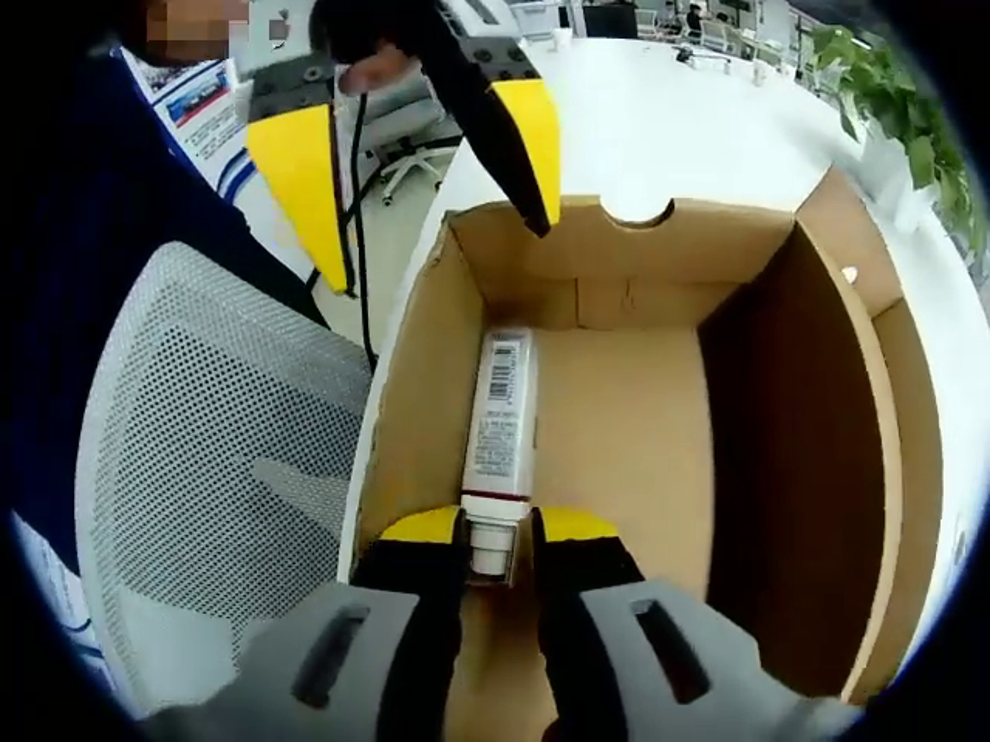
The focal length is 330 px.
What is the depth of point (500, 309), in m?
0.166
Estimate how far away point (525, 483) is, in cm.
12.8
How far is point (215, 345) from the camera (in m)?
0.136
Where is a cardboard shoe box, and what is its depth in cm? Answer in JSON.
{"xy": [737, 398], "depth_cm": 13.6}
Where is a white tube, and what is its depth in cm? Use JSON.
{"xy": [497, 486], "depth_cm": 12.4}
